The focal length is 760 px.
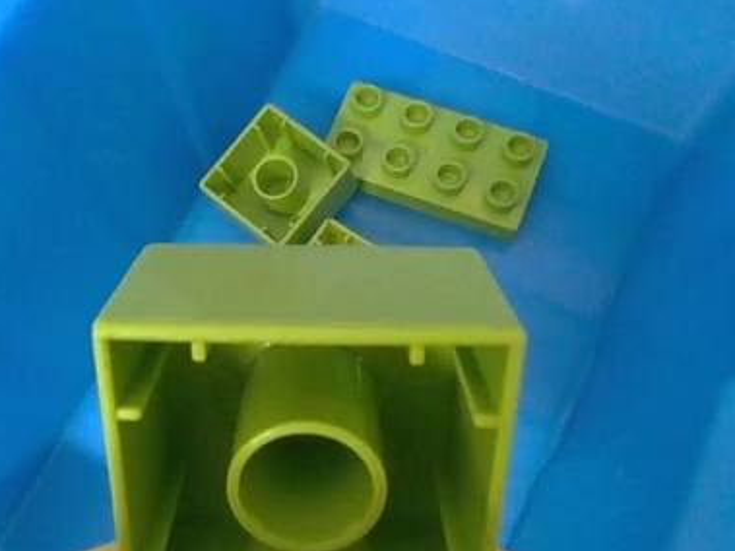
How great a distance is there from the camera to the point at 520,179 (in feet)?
0.75

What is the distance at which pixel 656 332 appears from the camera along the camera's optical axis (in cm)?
16.6

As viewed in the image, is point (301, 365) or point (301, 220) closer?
point (301, 365)

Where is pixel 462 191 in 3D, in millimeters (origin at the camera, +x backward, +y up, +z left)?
(-227, 24, -27)

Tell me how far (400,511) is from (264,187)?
0.15m

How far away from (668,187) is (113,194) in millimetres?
158

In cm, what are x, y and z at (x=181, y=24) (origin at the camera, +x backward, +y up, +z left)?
(-18.5, 6.2, 4.6)

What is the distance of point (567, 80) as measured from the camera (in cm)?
23.7

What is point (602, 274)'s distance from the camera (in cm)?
23.0

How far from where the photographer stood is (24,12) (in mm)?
136

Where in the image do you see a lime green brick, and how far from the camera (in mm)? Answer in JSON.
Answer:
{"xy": [307, 423], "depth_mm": 64}

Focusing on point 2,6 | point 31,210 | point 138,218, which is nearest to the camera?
point 2,6

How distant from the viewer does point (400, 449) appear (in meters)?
0.08

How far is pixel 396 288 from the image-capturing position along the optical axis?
7.1cm

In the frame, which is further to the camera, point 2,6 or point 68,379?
point 68,379

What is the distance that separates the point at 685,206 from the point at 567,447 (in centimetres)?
6.7

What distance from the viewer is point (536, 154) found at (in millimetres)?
231

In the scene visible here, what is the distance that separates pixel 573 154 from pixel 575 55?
0.096 feet
